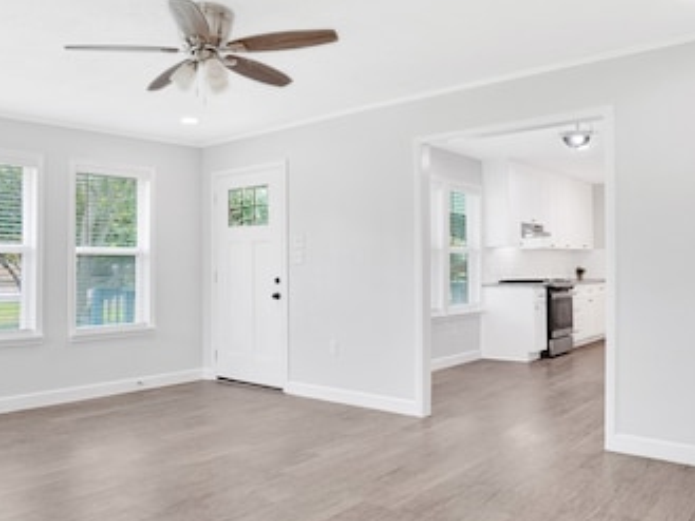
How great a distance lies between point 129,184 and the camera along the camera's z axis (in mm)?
6150

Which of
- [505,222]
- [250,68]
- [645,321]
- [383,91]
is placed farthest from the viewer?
[505,222]

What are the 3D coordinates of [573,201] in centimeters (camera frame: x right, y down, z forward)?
(341, -91, 1023)

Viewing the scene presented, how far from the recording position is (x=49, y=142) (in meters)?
5.39

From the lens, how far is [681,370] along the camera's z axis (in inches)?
163

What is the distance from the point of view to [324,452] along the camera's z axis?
4.17 metres

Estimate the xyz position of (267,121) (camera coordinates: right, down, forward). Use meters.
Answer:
(-0.78, -1.31, 5.84)

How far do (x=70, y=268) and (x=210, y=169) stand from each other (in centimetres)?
193

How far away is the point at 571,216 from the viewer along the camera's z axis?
10139 mm

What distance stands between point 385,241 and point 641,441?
2318mm

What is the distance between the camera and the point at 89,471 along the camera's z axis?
3.62 meters

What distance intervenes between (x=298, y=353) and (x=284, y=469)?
2.21 m

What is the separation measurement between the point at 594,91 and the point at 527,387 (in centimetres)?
324

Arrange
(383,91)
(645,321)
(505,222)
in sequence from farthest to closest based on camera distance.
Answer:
1. (505,222)
2. (383,91)
3. (645,321)

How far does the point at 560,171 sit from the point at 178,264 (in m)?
5.93

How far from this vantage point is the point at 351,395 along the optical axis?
560 cm

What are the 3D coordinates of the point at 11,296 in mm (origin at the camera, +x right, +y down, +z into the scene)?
(-2971, 318, 5174)

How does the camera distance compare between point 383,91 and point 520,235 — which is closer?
point 383,91

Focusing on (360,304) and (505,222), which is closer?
(360,304)

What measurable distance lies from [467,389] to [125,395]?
3.37 metres

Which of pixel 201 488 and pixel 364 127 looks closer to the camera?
pixel 201 488

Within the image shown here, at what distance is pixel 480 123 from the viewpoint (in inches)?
191

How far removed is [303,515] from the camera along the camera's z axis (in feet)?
10.2
